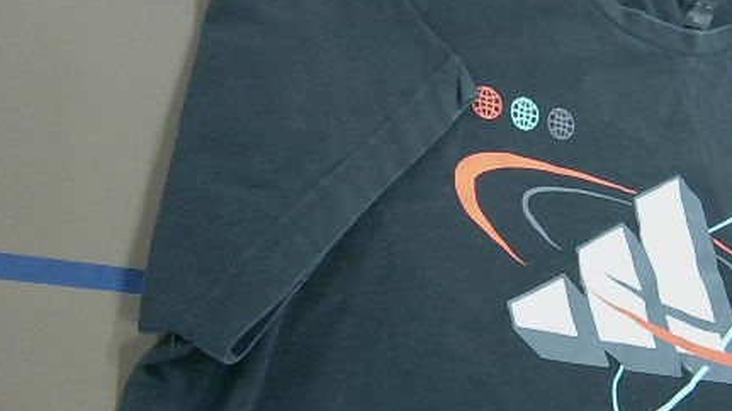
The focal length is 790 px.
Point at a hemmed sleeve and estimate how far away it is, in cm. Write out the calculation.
Pixel: (321, 85)
Endpoints: (193, 69), (447, 128)
Span in pixels = √((447 − 193)² + (128 − 69)²) = 261 px
Physical span ≈ 12.1 cm
Distance = focal length × physical span / span in pixels = 790 × 12.1 / 261 = 36.6 cm
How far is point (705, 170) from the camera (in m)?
0.471
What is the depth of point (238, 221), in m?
0.331
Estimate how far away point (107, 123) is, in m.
0.326
